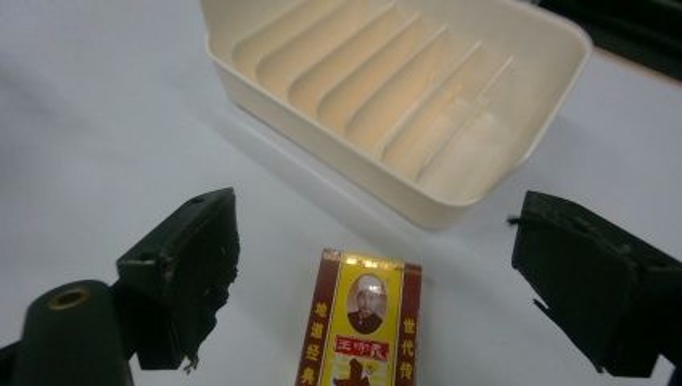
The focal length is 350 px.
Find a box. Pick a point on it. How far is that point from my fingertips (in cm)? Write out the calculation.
Where the fingertips would meet: pixel (368, 213), depth ≈ 11.2 cm
Box: pixel (359, 351), depth ≈ 17.8 cm
Forward = object depth - fingertip depth = 17.8 - 11.2 = 6.6 cm
Right of the fingertips ≈ 0.1 cm
Down from the fingertips ≈ 7.5 cm
Total distance = √(forward² + right² + down²) = √(6.6² + 0.1² + 7.5²) = 10.0 cm
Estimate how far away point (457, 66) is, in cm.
23.9
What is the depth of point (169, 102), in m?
0.293
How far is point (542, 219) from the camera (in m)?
0.080
